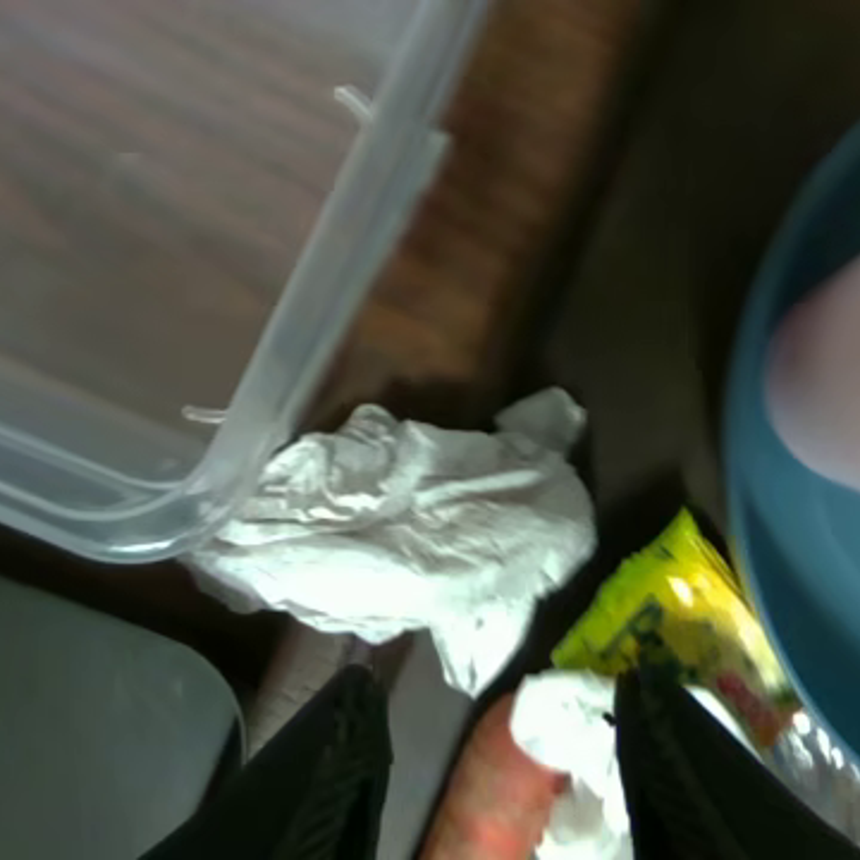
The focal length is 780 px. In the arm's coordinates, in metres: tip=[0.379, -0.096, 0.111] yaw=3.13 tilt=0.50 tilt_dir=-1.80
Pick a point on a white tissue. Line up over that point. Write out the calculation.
White tissue: pixel (409, 526)
Going straight down, the gripper lands at: (449, 595)
Gap right in the image: about -0.009 m
Gap up in the image: about 0.015 m
Image right, in the arm's axes = (cos(yaw), sin(yaw)) = (cos(3.13), sin(3.13)) = (-1.000, 0.012)
Image up, in the arm's axes = (-sin(yaw), cos(yaw)) = (-0.012, -1.000)
Move = gap right * image right + gap up * image up = -0.009 * (-1.000, 0.012) + 0.015 * (-0.012, -1.000) = (0.009, -0.015) m
Goal = tip + move = (0.379, -0.096) + (0.009, -0.015) = (0.388, -0.111) m
Length of the move = sqrt(0.009^2 + (-0.015)^2) = 0.017 m
Already lined up (within 0.02 m)? 0.017 < 0.02, so yes
